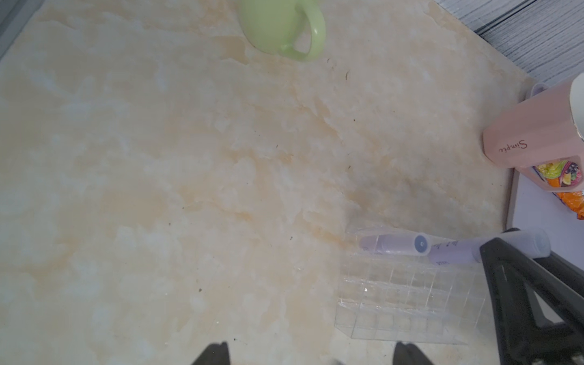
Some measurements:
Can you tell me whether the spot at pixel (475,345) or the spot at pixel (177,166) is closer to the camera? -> spot at pixel (177,166)
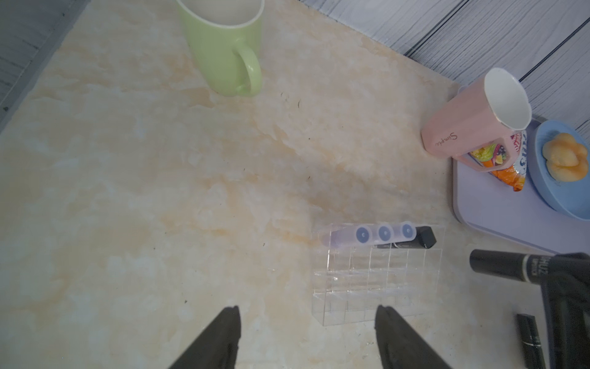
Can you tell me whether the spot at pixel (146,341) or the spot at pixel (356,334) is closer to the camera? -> spot at pixel (146,341)
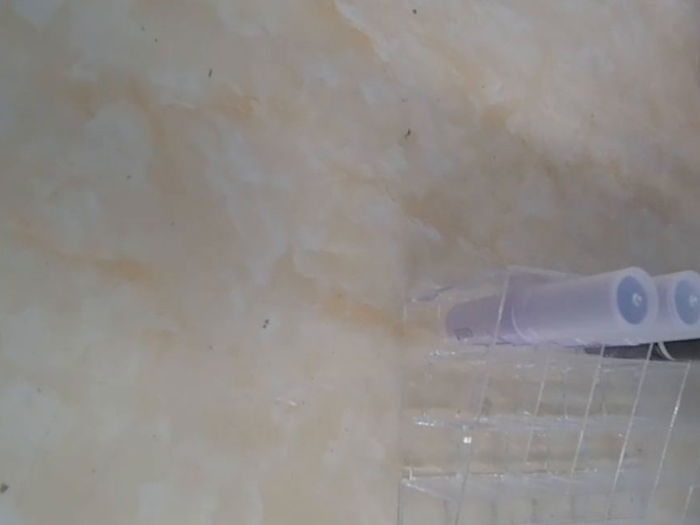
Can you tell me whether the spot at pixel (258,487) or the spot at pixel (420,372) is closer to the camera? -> spot at pixel (258,487)
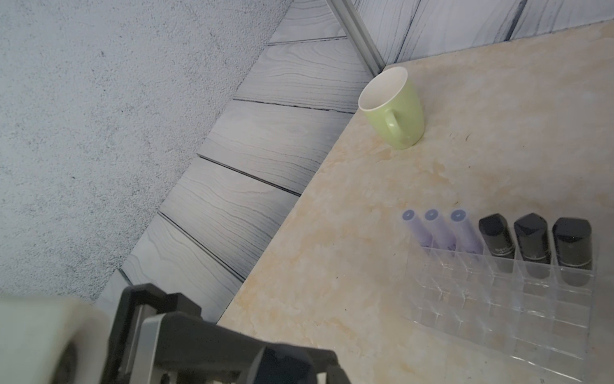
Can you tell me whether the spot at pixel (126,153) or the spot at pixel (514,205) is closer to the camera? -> spot at pixel (514,205)
